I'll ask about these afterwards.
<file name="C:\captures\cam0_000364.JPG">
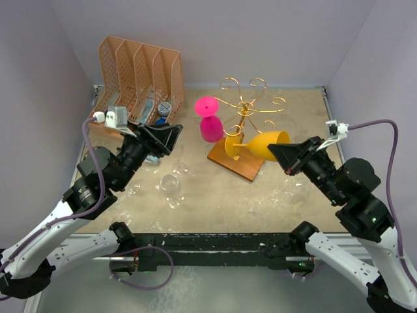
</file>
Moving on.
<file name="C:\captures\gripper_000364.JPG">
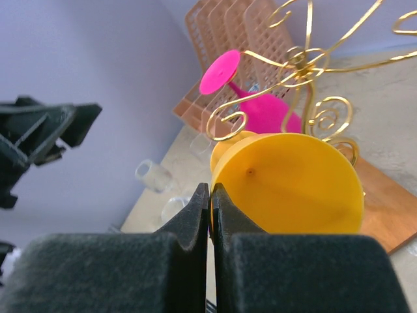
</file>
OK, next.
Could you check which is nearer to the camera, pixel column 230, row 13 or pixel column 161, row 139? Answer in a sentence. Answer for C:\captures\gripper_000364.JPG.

The closer one is pixel column 230, row 13.

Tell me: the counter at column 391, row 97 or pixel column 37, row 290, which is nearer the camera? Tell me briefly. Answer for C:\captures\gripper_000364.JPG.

Closer: pixel column 37, row 290

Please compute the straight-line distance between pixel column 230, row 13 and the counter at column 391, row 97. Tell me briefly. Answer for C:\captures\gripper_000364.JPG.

41.6 centimetres or so.

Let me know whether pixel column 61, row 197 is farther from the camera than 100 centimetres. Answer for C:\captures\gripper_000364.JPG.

no

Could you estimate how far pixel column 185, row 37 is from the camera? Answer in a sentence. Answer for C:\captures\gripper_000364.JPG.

It's roughly 97.6 centimetres from the lens.

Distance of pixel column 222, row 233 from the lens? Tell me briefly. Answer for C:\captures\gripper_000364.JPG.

Around 7.7 centimetres.

